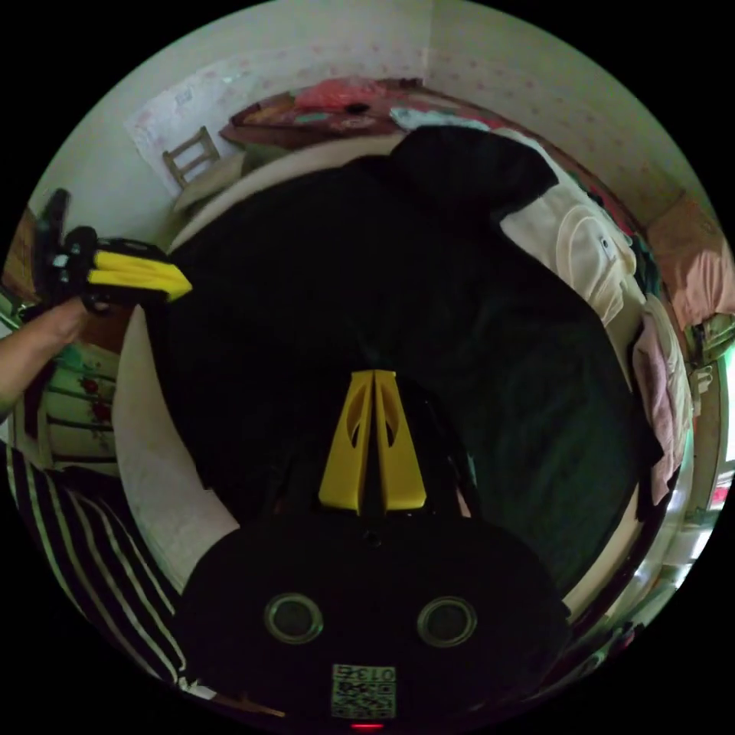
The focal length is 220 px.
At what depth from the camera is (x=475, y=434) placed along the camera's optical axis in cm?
19.2

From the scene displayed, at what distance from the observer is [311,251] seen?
0.235 m

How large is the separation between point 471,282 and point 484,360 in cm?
9.6

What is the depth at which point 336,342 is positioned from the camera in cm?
21.8

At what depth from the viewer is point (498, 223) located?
22.5 centimetres

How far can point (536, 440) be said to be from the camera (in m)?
0.188

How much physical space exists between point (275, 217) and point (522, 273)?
1.140 ft

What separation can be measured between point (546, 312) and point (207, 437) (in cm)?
42.4

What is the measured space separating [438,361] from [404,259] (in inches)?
5.07

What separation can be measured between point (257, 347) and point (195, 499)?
0.656 feet

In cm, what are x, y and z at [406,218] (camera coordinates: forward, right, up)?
(24.3, 4.9, 20.8)

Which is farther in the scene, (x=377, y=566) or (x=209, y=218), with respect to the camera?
(x=209, y=218)

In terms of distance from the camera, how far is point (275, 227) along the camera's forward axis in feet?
0.796

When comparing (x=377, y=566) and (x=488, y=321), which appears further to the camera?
(x=488, y=321)

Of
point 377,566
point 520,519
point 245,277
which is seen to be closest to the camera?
point 377,566

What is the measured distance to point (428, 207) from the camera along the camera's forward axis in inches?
9.52

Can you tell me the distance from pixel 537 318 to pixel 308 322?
0.268m

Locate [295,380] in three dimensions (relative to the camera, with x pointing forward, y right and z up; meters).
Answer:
(0.209, -0.075, -0.006)

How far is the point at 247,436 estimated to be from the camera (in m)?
0.196

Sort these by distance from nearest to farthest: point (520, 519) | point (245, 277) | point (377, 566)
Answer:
1. point (377, 566)
2. point (520, 519)
3. point (245, 277)

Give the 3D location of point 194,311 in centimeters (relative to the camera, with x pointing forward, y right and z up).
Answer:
(22.2, -23.0, 8.3)

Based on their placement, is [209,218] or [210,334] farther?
[209,218]

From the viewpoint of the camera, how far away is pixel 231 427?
197 mm
